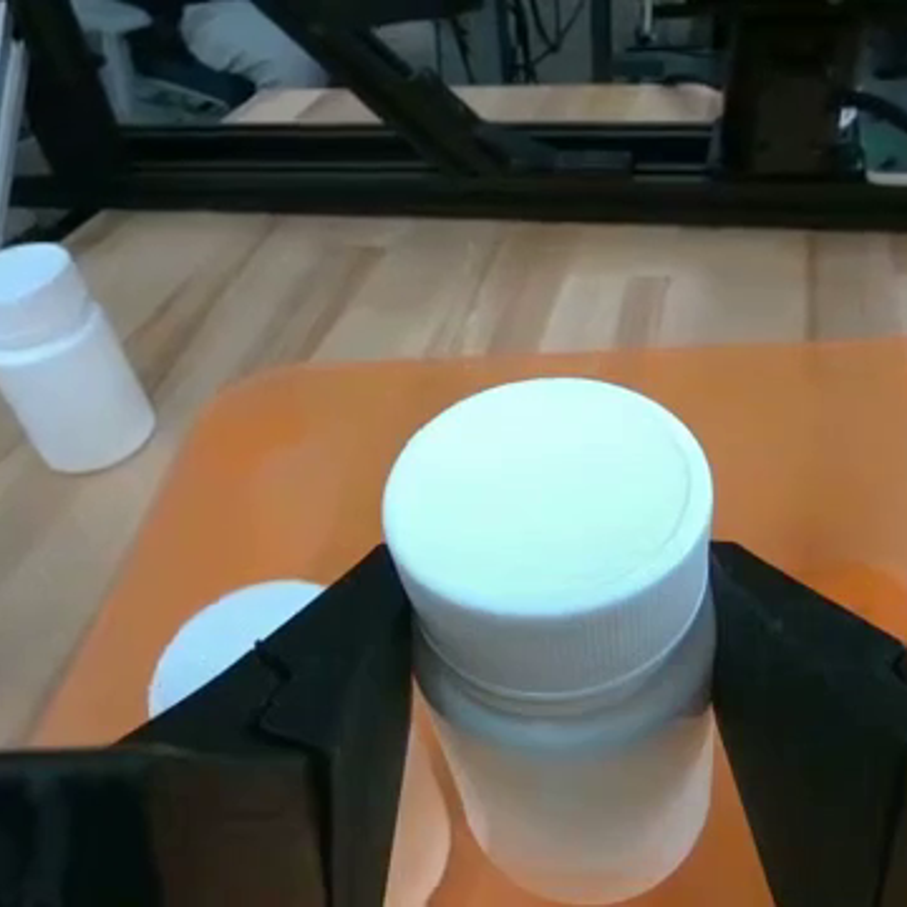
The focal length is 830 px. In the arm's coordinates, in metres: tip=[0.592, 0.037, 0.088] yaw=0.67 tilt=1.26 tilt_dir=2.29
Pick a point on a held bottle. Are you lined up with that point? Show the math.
Held bottle: pixel (553, 628)
Where the gripper would land if lowered straight down: (573, 588)
Offset right in the picture ≈ -0.003 m
Offset up in the picture ≈ -0.014 m
Picture right, in the arm's axes = (cos(yaw), sin(yaw)) = (cos(0.67), sin(0.67)) = (0.784, 0.621)
Picture up, in the arm's axes = (-sin(yaw), cos(yaw)) = (-0.621, 0.784)
Move = offset right · picture right + offset up · picture up = -0.003 · (0.784, 0.621) + (-0.014) · (-0.621, 0.784) = (0.006, -0.013) m
Goal = tip + move = (0.592, 0.037) + (0.006, -0.013) = (0.598, 0.024) m
Length of the move = √(0.006² + (-0.013)²) = 0.014 m
Lined up (within 0.02 m)? 0.014 < 0.02, so yes
